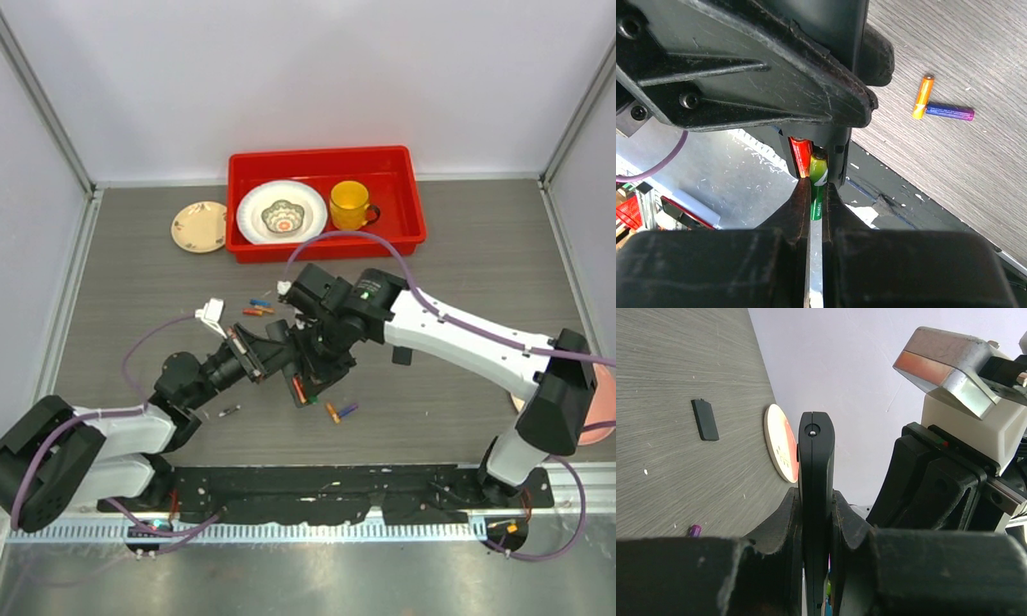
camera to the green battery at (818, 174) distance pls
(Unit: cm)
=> Approximately 13.4 cm
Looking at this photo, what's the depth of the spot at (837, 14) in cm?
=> Approximately 6.7 cm
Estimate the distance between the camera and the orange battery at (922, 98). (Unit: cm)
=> Approximately 24.2 cm
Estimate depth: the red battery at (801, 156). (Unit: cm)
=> Approximately 13.1 cm
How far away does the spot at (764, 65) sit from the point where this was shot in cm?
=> Approximately 7.7 cm
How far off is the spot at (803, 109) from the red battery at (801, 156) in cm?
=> Approximately 4.7 cm
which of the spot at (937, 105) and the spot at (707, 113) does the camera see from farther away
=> The spot at (937, 105)
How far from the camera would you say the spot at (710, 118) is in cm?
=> Approximately 10.1 cm
